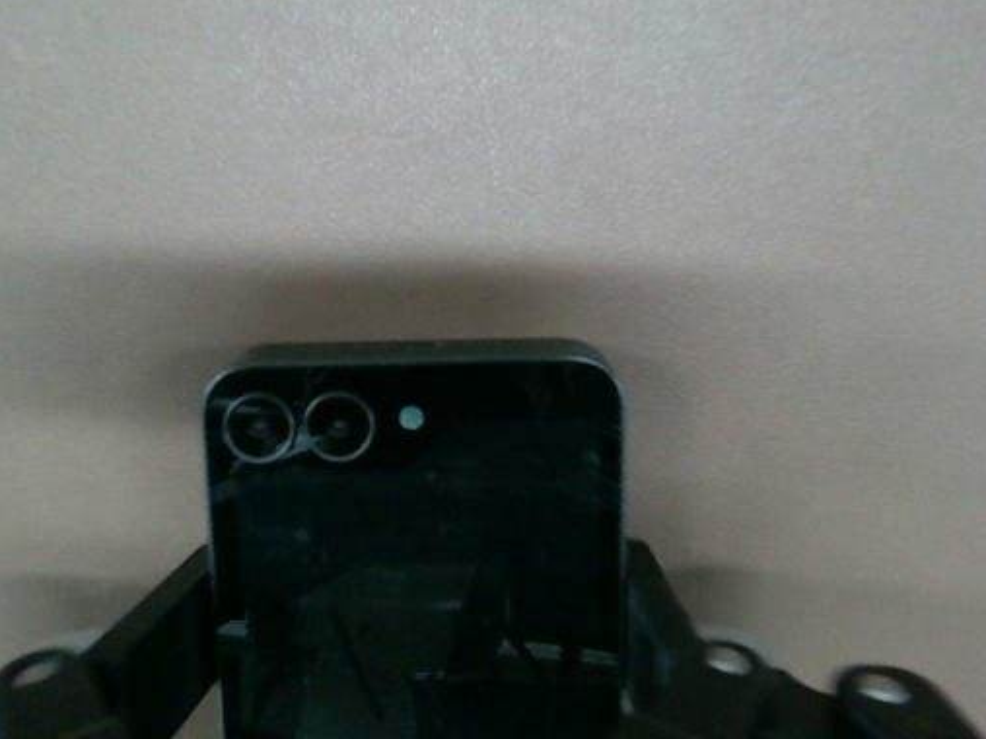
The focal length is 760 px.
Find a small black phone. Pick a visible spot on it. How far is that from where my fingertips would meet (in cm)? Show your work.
Where the fingertips would meet: pixel (421, 565), depth ≈ 16.4 cm
Small black phone: pixel (417, 496), depth ≈ 12.3 cm
Ahead = object depth - fingertip depth = 12.3 - 16.4 = -4.1 cm
Right of the fingertips ≈ 0.2 cm
Down from the fingertips ≈ -2.7 cm
Total distance = √(ahead² + right² + down²) = √((-4.1)² + 0.2² + (-2.7)²) = 4.9 cm
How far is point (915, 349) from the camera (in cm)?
13.8
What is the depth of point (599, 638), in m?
0.13
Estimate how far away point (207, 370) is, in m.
0.13
